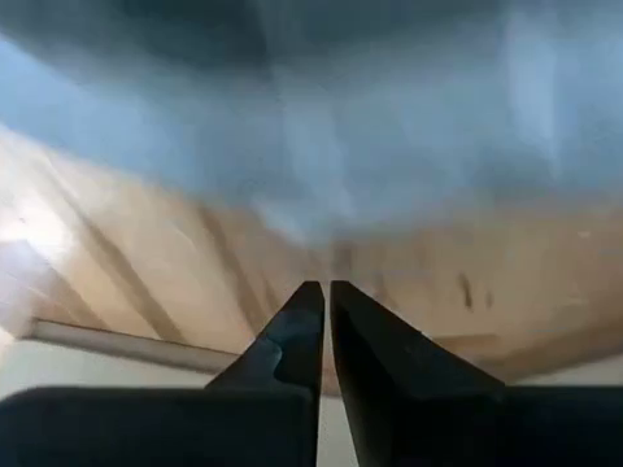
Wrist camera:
Query: How far from the camera would you say the surface at 483,238 is?
Result: Approx. 102 mm.
Query: From where this photo was taken, how far away is the surface at 283,162?
Result: Approx. 91 mm.
Query: Less than 70 mm between the lens and the surface at 478,315?
Result: No.
Query: how much farther is the surface at 265,302 compared to the surface at 395,179
Result: Approx. 36 mm.
